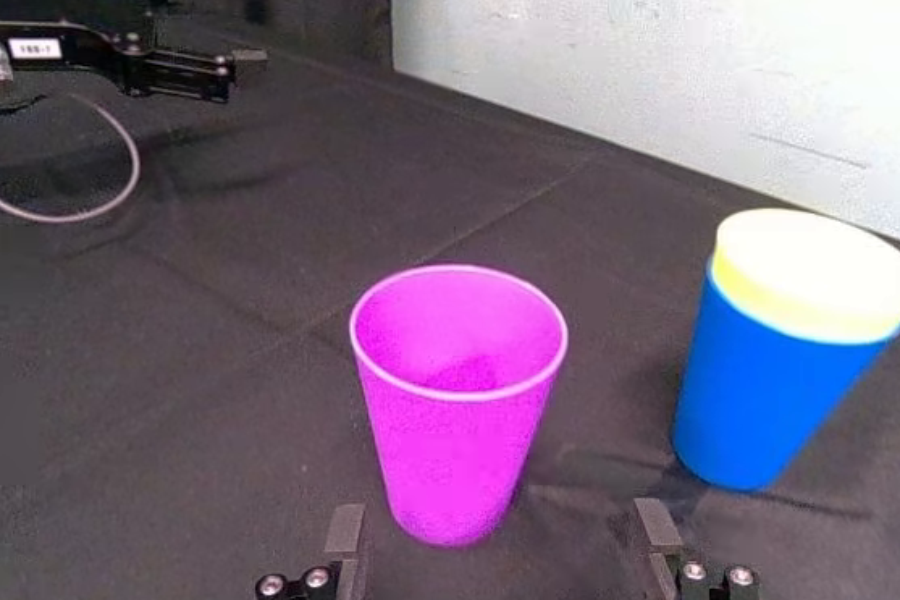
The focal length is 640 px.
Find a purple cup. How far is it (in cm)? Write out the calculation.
Location: (458, 343)
Edges: (443, 265), (501, 518)
Span in pixels = √((501 − 443)² + (518 − 265)²) = 260 px
True span ≈ 8.9 cm
Distance = focal length × true span / span in pixels = 640 × 8.9 / 260 = 21.9 cm
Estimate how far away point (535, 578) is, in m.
0.216
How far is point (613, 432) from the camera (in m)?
0.271
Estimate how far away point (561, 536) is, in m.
0.230
